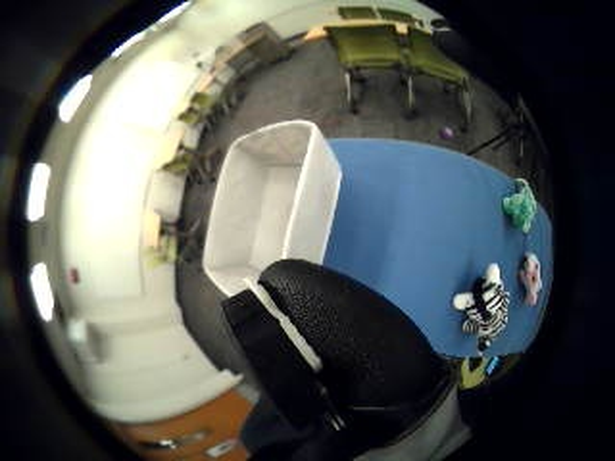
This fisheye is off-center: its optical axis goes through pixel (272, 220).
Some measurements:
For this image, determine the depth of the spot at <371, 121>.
It's about 85 cm away.
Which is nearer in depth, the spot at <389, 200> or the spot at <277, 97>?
It looks like the spot at <389, 200> is nearer.
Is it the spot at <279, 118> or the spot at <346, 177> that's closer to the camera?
That's the spot at <346, 177>.
